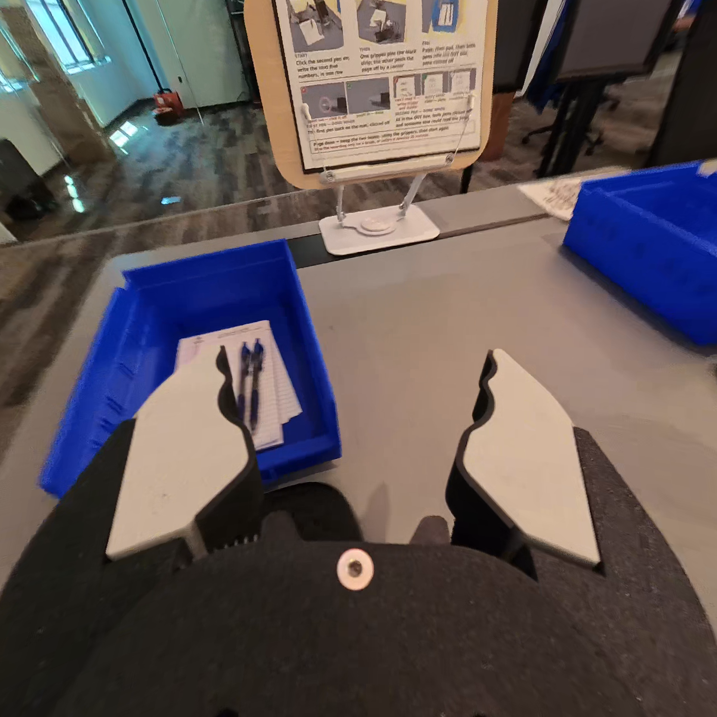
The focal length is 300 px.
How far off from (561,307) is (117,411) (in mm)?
563

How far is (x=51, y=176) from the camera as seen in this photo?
359.0 centimetres

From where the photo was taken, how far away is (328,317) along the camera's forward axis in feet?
1.496

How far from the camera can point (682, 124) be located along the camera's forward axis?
3.004 ft

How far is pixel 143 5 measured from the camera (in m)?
4.474

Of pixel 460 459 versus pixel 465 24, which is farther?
pixel 465 24

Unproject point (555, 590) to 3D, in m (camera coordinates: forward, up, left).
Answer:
(0.051, -0.039, -0.033)

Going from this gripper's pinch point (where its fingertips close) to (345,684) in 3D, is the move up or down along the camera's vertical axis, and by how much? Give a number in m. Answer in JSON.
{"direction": "down", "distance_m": 0.049}

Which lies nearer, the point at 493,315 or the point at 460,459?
the point at 460,459

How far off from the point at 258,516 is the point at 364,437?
12.4cm

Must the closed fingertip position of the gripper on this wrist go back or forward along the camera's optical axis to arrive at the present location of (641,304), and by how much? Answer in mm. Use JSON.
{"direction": "forward", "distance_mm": 285}

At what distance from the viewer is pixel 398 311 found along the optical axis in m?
0.455

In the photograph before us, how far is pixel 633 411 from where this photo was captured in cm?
32.3

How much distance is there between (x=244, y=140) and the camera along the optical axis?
401.1cm

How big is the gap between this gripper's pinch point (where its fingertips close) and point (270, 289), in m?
0.354

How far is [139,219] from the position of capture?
8.440ft

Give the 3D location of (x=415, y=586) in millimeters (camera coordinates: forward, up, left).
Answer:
(47, -36, -9)

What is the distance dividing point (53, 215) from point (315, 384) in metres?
3.929

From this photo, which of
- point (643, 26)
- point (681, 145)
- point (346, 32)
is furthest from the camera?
point (681, 145)

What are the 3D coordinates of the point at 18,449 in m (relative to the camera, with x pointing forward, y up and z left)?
(0.344, -0.104, 0.390)

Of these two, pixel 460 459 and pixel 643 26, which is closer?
pixel 460 459

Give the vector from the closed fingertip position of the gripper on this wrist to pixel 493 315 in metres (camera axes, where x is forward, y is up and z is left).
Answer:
(0.291, 0.055, -0.196)

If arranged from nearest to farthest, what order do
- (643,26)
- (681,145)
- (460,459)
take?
(460,459), (643,26), (681,145)

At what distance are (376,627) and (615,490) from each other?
0.061 metres

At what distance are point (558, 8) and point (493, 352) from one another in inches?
197.42

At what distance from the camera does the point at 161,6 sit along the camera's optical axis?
450.0 centimetres

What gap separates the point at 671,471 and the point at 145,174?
465.7 centimetres
